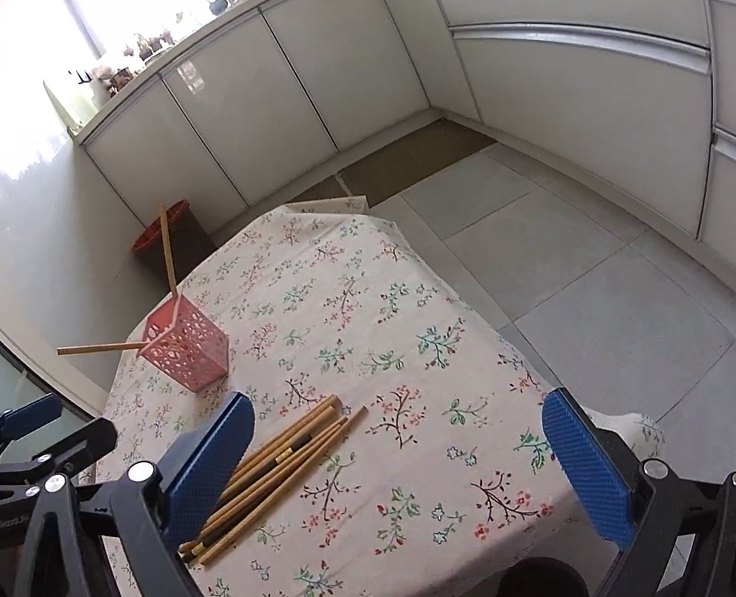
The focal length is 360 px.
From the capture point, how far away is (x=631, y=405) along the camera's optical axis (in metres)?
0.405

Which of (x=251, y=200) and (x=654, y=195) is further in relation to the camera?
(x=251, y=200)

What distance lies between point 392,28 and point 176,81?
786 mm

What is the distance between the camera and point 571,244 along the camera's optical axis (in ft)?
2.112

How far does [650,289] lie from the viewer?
0.493m

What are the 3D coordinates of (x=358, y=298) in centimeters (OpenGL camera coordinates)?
(-1.0, 0.0, -40.7)

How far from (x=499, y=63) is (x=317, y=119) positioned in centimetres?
72.4

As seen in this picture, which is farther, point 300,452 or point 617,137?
point 617,137

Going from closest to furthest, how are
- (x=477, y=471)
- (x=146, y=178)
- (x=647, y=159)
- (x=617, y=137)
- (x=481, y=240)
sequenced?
(x=477, y=471), (x=647, y=159), (x=617, y=137), (x=481, y=240), (x=146, y=178)

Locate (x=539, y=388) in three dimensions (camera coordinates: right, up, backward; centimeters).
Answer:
(13.4, -7.2, -25.5)

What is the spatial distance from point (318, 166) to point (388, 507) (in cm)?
129.0

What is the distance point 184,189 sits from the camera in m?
1.195

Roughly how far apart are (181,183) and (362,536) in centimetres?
133.2

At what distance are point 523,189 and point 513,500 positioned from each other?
31.72 inches

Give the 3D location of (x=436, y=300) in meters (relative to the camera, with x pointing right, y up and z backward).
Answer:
(0.068, -0.002, -0.353)

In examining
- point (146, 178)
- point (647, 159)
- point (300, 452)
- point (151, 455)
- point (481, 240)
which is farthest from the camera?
point (146, 178)

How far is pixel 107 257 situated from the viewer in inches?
36.78

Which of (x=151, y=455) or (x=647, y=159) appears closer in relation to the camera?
(x=151, y=455)

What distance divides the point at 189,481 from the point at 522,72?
0.860m

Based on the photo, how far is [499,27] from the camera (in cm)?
57.7

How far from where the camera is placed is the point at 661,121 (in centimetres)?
35.4

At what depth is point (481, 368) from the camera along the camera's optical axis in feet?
0.923

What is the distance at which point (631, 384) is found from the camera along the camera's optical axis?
424mm
